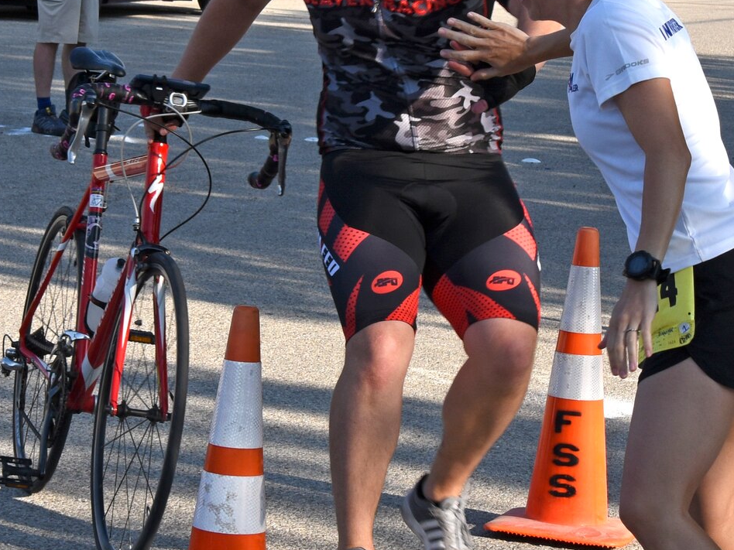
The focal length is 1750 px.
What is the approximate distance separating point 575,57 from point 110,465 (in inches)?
74.0

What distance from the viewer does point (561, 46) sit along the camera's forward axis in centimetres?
425

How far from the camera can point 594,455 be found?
198 inches

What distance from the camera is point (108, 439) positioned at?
468 centimetres

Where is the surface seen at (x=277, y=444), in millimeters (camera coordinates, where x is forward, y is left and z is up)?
(5727, 291, -552)

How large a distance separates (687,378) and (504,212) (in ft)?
4.05

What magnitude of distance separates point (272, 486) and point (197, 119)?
23.7 feet

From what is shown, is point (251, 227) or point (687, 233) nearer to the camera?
point (687, 233)

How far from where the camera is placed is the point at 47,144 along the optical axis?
1129 cm

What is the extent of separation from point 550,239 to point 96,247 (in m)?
4.46

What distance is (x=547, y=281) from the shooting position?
8155 mm

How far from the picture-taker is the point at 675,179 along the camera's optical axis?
325 centimetres

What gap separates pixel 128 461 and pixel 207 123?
25.8 ft

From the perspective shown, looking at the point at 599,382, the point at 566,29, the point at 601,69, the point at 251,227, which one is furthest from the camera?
the point at 251,227

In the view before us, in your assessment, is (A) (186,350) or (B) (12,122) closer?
(A) (186,350)

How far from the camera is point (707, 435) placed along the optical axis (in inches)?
131

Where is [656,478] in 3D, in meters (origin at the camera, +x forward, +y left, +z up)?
(3.33, -0.55, -0.39)

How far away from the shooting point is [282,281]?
7894mm

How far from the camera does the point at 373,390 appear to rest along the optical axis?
13.9ft

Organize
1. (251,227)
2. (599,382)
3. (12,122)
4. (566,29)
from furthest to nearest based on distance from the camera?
(12,122) → (251,227) → (599,382) → (566,29)

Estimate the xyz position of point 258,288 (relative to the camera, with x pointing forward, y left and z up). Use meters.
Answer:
(7.76, 0.48, -0.06)

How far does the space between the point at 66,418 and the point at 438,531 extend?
43.7 inches
